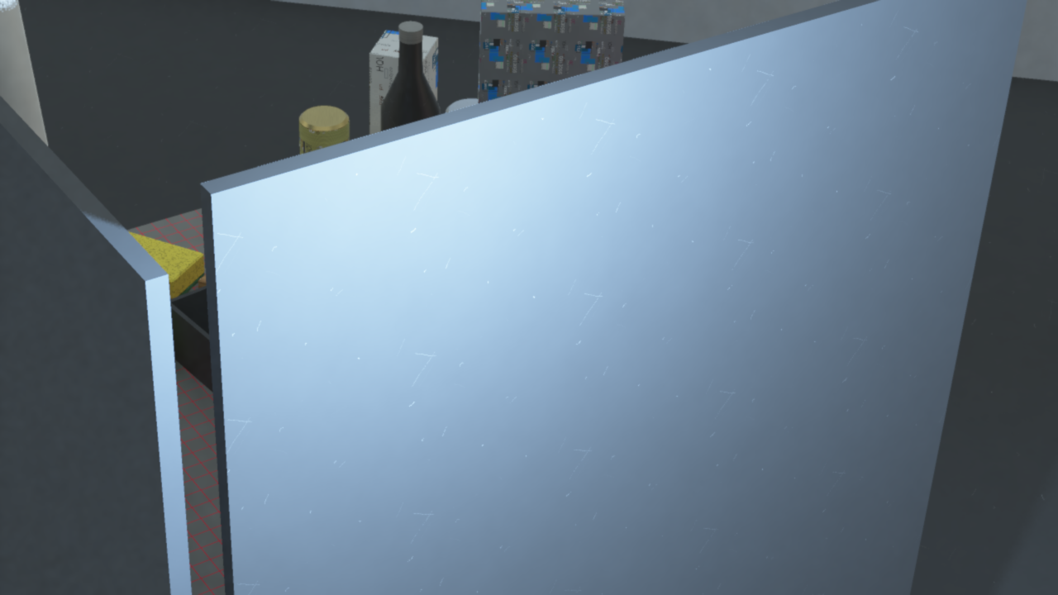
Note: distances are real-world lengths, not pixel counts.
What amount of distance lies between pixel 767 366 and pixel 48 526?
0.780m

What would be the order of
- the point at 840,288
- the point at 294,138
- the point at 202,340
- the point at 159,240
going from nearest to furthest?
the point at 840,288 < the point at 202,340 < the point at 159,240 < the point at 294,138

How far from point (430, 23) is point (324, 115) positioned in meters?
2.483

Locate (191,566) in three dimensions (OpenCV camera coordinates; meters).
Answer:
(-0.353, 0.281, 2.068)

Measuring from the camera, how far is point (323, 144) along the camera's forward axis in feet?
8.593

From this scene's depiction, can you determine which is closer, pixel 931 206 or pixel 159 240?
pixel 931 206

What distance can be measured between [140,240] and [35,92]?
40.4 centimetres

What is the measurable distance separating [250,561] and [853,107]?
2.464 feet

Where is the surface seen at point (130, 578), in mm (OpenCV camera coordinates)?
(-378, 267, 1876)

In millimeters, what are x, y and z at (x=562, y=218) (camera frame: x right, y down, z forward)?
(31, -73, 1837)

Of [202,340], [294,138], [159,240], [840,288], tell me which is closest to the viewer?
[840,288]

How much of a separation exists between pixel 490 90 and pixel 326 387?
83.2 centimetres

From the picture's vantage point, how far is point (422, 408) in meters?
1.853

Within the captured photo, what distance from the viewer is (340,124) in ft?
8.591

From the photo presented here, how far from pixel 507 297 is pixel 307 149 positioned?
856 mm

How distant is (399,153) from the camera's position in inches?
66.26

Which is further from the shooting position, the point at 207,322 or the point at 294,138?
the point at 294,138

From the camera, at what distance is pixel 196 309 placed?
7.779 feet

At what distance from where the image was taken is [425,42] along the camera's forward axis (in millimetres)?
2657

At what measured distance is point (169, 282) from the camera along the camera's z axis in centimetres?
245.0

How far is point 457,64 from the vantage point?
4.890 m

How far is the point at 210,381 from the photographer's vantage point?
91.12 inches

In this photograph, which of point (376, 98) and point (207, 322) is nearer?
point (207, 322)
